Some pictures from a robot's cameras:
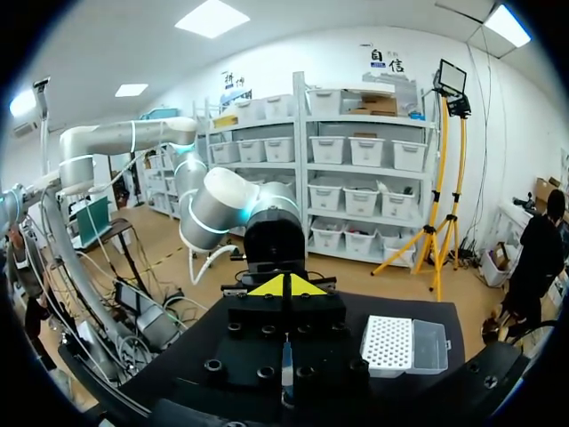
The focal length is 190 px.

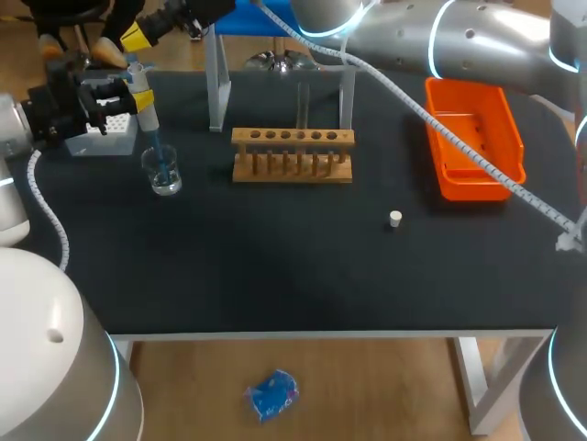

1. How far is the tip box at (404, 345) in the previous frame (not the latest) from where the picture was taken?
0.2 meters
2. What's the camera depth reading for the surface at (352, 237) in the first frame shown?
1.6 meters
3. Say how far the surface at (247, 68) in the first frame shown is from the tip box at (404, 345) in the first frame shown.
2.9 meters
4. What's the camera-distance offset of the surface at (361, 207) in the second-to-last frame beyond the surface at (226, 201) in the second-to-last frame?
1.2 meters
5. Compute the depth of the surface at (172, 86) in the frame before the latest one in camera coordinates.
2.7 meters
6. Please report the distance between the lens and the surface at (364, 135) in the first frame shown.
1.5 meters
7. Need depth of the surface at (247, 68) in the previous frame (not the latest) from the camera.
2.0 meters
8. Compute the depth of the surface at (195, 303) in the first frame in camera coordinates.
1.3 meters
